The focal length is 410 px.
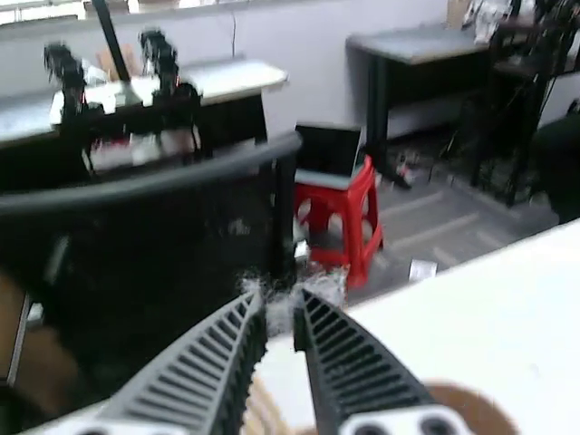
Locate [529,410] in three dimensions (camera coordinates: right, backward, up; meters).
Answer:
(0.231, -0.395, -0.185)

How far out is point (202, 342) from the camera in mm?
100

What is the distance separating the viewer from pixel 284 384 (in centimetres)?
44.4

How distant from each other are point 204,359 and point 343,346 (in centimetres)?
3.3

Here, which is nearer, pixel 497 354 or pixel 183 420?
pixel 183 420

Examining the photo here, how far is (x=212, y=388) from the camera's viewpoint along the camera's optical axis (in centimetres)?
8.7

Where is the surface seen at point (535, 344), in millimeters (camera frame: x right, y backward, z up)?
(267, -449, -137)

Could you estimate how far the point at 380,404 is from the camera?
0.277ft

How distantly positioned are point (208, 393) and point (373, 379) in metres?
0.04

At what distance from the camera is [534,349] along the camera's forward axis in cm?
44.5

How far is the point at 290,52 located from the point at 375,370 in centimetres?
201.3

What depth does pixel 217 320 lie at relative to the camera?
107 millimetres

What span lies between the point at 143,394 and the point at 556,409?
44.5 centimetres

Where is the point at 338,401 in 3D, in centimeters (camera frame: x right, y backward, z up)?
(1.0, -8.6, -3.8)

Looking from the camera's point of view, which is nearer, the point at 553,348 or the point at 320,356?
the point at 320,356

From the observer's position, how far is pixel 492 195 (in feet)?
6.52

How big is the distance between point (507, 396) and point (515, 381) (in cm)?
2.1

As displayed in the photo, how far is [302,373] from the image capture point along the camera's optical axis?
45.2cm

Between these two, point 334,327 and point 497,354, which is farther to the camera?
point 497,354

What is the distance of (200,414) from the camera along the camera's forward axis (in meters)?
0.08

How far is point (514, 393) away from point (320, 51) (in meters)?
1.86
